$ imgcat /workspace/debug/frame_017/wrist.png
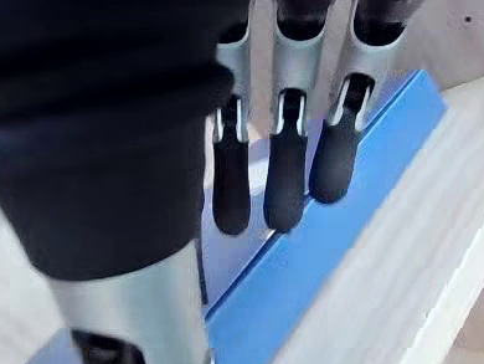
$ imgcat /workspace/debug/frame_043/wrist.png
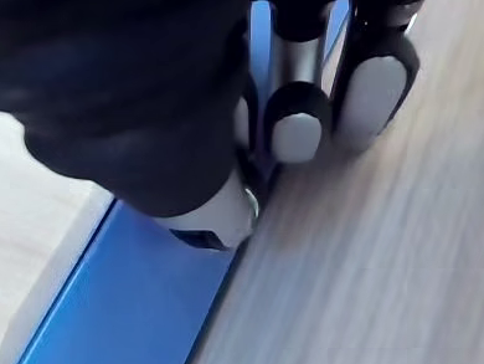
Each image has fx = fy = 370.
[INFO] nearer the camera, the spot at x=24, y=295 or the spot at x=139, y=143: spot at x=139, y=143
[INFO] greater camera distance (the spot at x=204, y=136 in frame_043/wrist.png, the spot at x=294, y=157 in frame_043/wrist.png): spot at x=294, y=157 in frame_043/wrist.png
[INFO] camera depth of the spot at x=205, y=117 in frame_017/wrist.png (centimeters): 6.2
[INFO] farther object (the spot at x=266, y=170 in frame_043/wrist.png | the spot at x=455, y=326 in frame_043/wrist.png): spot at x=266, y=170 in frame_043/wrist.png
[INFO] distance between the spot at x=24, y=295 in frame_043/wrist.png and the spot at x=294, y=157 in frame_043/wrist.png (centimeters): 28.6
